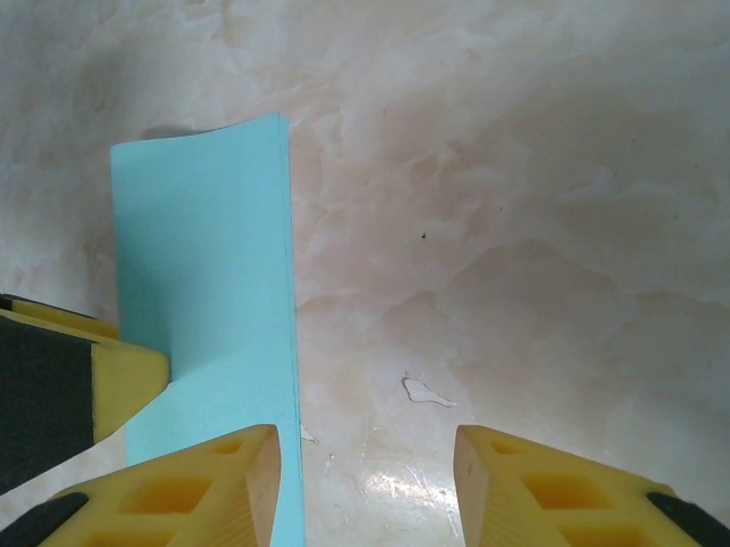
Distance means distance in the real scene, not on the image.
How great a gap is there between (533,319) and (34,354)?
0.153m

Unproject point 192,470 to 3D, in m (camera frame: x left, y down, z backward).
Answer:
(0.028, 0.031, -0.071)

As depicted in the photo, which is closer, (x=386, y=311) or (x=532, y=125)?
(x=532, y=125)

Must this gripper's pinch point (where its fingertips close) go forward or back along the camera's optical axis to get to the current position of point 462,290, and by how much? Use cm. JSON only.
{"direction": "forward", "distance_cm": 3.6}

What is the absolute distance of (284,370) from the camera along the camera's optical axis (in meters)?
0.168

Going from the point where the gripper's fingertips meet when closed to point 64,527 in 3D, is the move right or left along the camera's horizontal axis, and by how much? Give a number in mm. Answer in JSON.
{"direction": "left", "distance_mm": 39}

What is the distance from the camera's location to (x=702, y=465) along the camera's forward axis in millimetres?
100

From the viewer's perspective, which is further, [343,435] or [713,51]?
[343,435]

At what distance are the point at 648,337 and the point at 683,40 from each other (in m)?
0.068

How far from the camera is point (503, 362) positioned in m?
0.123

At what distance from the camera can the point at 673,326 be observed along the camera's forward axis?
102 millimetres

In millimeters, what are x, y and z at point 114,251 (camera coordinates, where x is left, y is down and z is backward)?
(130, -14, -231)

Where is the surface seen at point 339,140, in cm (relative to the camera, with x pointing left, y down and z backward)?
(0.9, -4.7, -15.2)

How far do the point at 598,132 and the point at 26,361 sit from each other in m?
0.179

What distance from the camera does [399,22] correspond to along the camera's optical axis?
138 millimetres

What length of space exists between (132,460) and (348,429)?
0.139 meters

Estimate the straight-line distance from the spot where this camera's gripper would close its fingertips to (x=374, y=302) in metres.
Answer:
0.059

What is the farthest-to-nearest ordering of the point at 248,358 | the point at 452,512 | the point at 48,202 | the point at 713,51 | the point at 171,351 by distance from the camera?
the point at 48,202 > the point at 171,351 > the point at 248,358 > the point at 452,512 > the point at 713,51

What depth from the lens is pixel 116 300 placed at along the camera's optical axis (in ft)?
0.757

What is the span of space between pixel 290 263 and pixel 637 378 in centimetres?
11.3

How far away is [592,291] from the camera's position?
0.364ft

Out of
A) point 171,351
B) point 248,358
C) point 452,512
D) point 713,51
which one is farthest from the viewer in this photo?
point 171,351

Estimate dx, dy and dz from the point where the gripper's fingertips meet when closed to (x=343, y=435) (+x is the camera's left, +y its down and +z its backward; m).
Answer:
(0.008, 0.019, -0.061)

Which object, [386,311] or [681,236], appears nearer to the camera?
[681,236]

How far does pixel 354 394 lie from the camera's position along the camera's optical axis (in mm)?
151

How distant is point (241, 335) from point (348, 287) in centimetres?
5.6

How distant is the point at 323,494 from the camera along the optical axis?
0.159m
